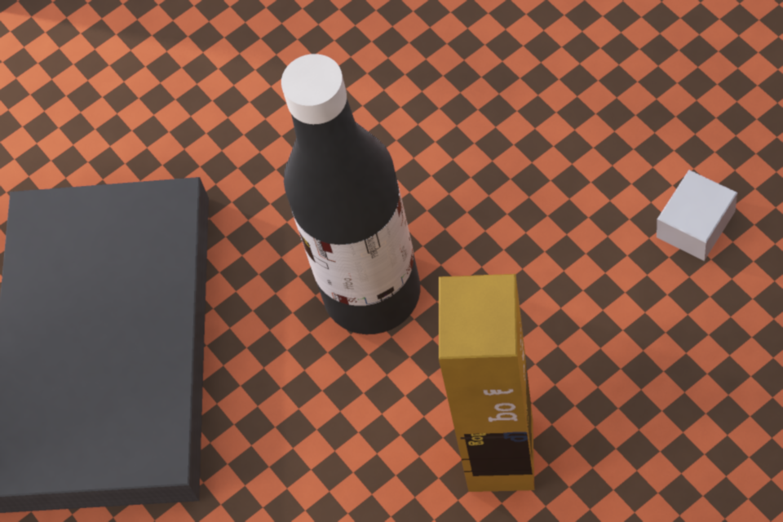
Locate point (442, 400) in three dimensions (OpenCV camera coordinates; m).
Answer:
(0.030, 0.082, 1.019)

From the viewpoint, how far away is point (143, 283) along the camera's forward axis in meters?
1.046

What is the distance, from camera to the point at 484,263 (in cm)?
105.7

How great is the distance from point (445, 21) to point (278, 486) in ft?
1.091

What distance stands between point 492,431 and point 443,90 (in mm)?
289

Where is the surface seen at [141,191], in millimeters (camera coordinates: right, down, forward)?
(-154, -43, 1076)

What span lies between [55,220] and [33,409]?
0.125 meters

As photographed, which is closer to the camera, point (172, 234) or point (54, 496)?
point (54, 496)

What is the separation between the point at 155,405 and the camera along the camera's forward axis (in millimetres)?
1008

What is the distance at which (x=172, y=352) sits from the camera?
3.353 ft

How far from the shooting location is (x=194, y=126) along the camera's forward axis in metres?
1.127

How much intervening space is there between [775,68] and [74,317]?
1.508ft

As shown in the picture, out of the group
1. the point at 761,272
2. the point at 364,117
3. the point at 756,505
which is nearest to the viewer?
the point at 756,505

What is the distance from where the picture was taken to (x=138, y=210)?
1.070 meters

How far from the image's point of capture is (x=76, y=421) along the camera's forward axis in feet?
3.310

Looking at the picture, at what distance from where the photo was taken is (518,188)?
107.8cm

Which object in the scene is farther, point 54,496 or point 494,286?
point 54,496
